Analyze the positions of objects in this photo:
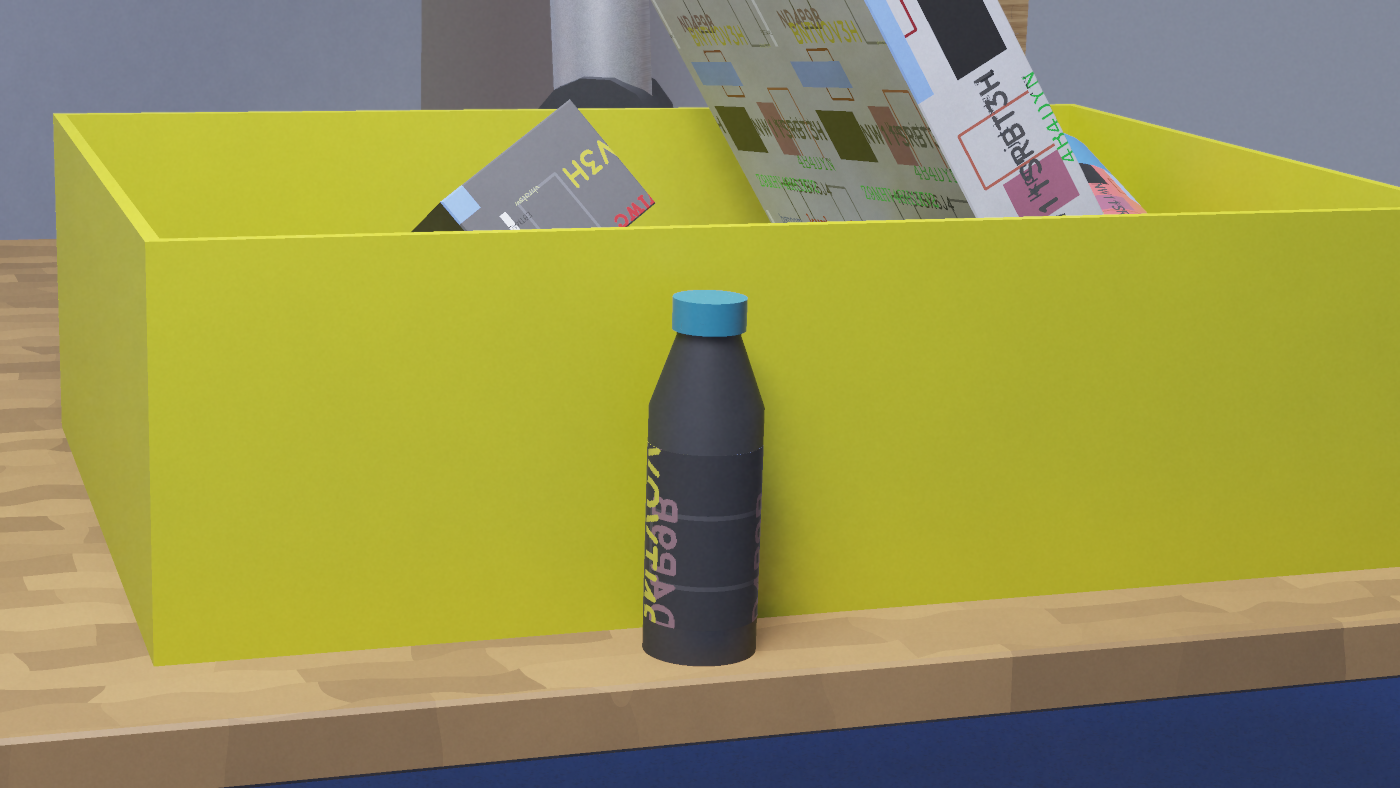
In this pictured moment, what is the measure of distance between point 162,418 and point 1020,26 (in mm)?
2213

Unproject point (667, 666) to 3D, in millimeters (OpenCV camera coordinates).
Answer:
(-13, 110, 1004)

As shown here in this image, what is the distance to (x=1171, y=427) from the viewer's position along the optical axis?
111.4 cm

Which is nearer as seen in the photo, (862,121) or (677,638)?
(677,638)

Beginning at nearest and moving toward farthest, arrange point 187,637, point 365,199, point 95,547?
point 187,637, point 95,547, point 365,199

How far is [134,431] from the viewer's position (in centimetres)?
101.2

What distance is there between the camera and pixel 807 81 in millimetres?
1198

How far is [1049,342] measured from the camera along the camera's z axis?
1.084 meters

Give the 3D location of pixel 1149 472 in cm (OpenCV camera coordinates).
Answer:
(20.1, 3.5, 111.6)

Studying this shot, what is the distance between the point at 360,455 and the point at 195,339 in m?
0.081

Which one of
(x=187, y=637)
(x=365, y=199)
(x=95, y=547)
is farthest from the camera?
(x=365, y=199)

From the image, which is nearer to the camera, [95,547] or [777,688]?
[777,688]

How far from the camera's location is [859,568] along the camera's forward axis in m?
1.079

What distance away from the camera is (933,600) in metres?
1.094

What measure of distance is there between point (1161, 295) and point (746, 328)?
0.693ft

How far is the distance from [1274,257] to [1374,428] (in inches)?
4.01

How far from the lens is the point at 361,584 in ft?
3.301

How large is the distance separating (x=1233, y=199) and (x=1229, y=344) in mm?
236

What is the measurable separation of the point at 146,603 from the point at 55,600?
8.2cm

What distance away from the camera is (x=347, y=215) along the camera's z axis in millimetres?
1372

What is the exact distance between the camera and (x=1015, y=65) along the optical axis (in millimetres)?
1107

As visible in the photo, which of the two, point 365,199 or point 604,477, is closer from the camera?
point 604,477

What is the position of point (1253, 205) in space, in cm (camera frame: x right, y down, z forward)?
(29.1, -9.9, 131.1)
